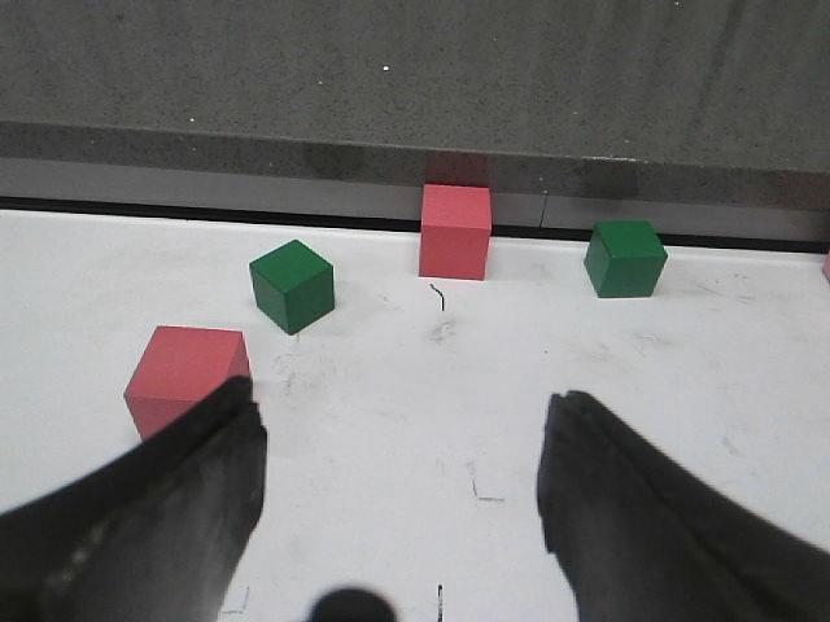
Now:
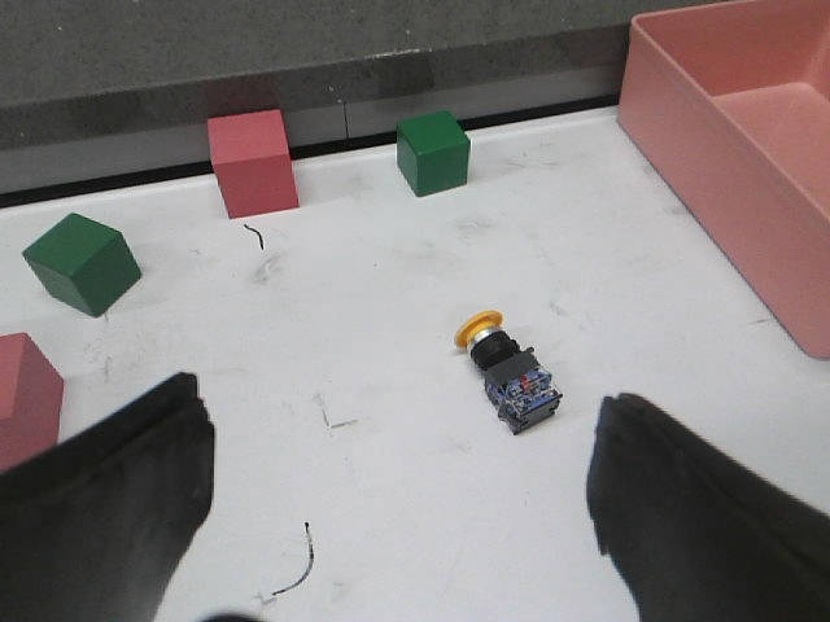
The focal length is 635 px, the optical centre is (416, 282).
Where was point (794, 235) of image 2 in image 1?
out of view
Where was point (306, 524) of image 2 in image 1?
[440, 587]
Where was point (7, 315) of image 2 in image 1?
[217, 313]
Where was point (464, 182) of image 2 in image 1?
[649, 294]
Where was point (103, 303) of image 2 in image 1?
[299, 324]
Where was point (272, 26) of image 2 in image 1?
[500, 114]
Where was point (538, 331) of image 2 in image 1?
[706, 463]
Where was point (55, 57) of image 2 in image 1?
[312, 106]
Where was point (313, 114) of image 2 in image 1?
[516, 198]
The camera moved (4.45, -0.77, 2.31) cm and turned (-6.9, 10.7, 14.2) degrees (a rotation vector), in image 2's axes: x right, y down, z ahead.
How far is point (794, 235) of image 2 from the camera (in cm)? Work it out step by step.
Match in image 1: out of view, so can't triangulate
Estimated depth: about 42.6 cm
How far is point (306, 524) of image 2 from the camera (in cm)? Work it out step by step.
Match in image 1: (440, 587)
Lens distortion: small
With the camera's turn undone = (440, 587) rotated by (6.9, -10.7, -14.2) degrees = (385, 498)
Parallax in x = 385 - 306 = 79 px
Pixels from centre = 385 - 416 = -31 px
Depth = (focal length * move right - pixels from centre * move ahead) / parallax = (635 * 4.45 - (-31) * 2.31) / 79 = (2825.75 - (-71.61)) / 79 = 2897.36 / 79 = 36.7 cm
